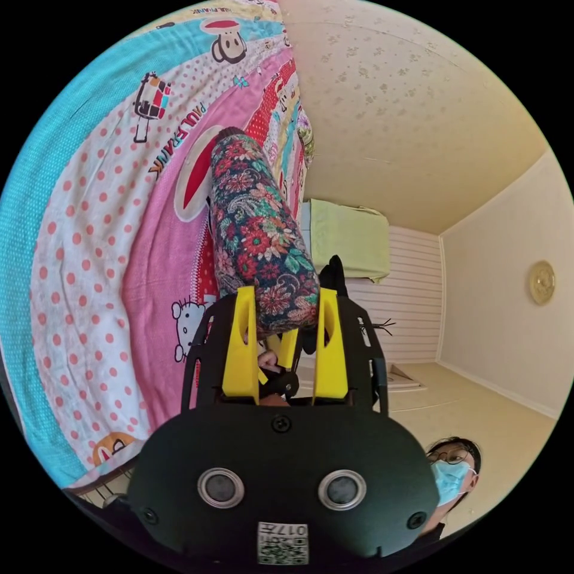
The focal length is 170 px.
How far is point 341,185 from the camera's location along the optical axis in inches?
58.86

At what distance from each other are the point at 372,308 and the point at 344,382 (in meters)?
2.270

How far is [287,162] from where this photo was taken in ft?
2.130

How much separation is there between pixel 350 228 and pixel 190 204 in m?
1.937

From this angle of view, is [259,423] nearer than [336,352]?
Yes

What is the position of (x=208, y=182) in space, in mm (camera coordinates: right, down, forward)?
(-138, -189, 232)

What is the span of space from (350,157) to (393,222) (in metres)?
1.232

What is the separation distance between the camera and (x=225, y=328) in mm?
87

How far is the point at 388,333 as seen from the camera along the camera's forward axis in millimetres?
2030

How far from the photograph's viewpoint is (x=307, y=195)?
1732mm

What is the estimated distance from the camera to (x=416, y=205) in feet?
4.903

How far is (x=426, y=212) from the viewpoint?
1.532 metres

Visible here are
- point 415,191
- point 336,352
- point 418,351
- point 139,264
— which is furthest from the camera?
point 418,351

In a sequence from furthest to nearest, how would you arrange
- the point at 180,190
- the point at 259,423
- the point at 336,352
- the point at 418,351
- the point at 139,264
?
the point at 418,351 > the point at 180,190 > the point at 139,264 > the point at 336,352 > the point at 259,423

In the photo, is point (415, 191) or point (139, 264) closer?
point (139, 264)

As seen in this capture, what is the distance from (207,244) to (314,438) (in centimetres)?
27.9

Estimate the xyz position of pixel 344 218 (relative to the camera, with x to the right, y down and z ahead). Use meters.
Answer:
(0.641, -0.882, 1.818)

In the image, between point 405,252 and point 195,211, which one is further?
point 405,252

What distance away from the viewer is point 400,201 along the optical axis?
151.0 cm

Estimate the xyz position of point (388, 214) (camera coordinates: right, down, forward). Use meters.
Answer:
(1.274, -1.016, 1.812)

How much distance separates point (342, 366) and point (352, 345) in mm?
13

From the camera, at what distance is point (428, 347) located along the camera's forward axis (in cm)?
195.1
